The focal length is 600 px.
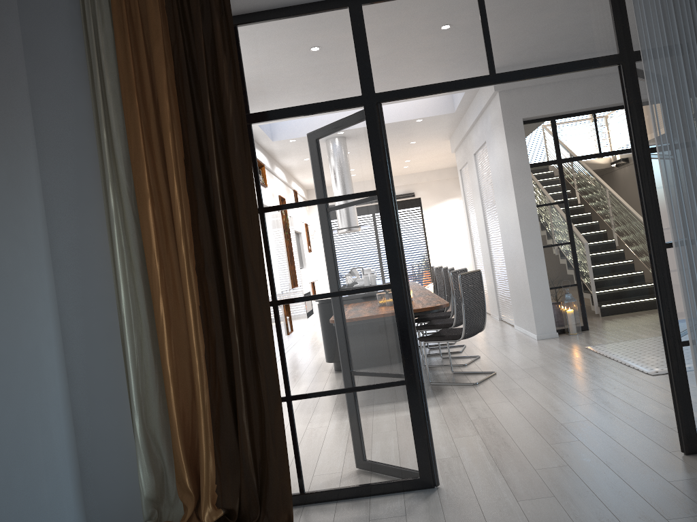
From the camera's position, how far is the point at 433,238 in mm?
15733

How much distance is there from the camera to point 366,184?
328 cm

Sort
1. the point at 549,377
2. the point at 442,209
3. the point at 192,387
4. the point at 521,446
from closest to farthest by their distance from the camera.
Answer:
the point at 192,387, the point at 521,446, the point at 549,377, the point at 442,209

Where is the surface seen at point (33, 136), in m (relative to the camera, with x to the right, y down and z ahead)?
(-1.64, -0.57, 3.15)

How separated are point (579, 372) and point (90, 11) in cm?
466

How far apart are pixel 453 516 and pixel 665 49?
8.16ft

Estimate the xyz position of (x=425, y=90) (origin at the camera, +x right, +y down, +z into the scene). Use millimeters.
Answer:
(418, -841, 3268)

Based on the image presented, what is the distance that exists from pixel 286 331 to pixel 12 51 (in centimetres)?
201

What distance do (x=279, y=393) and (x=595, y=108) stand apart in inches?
244

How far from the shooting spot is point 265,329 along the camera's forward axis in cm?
288

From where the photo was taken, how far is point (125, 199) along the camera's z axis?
10.0 ft

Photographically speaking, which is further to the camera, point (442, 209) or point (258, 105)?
point (442, 209)

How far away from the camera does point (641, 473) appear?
3.02 meters

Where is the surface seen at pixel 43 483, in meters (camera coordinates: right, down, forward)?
(-1.41, 1.10, 2.79)

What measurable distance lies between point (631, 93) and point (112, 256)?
2842 mm

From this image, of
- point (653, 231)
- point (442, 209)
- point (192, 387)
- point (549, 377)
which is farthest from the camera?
point (442, 209)

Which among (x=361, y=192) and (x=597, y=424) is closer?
(x=361, y=192)

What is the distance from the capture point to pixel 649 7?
297 centimetres

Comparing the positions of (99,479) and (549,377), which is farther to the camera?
(549,377)

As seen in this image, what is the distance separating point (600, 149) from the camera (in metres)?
7.51

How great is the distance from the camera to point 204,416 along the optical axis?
2936mm

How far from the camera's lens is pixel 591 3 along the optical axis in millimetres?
3243

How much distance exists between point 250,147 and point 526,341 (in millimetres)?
5129
